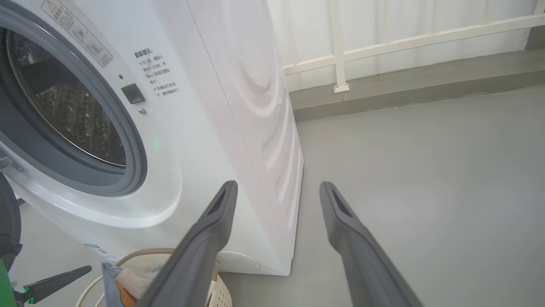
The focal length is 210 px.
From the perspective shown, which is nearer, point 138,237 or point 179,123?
point 179,123

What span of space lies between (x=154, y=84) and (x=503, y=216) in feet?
2.41

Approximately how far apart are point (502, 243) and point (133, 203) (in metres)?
0.78

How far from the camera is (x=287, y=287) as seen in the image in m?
0.48

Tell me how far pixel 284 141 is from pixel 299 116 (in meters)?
0.58

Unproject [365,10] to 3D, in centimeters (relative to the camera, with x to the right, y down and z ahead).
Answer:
(41.0, -69.7, 88.9)

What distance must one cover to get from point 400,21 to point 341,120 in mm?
486

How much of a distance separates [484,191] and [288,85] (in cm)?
96.9

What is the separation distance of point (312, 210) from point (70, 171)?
0.60 meters

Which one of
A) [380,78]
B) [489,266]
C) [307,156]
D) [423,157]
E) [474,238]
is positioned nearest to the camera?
[489,266]

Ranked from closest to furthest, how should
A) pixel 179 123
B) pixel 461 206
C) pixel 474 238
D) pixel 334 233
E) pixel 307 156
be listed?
pixel 334 233
pixel 179 123
pixel 474 238
pixel 461 206
pixel 307 156

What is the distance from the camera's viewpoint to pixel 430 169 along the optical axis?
2.052ft

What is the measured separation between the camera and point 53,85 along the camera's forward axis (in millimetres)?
477

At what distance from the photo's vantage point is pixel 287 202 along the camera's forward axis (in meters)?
0.52

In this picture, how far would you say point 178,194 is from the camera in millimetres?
345

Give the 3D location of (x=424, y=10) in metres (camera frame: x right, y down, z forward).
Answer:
(0.640, -0.669, 0.836)

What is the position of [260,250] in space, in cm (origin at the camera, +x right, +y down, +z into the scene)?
(-2.2, 15.7, 41.3)

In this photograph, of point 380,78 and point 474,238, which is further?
point 380,78

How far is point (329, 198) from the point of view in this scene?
95 millimetres

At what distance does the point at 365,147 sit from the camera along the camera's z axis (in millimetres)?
792

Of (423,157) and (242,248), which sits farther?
(423,157)

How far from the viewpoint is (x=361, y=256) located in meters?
0.07

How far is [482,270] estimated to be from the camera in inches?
15.61
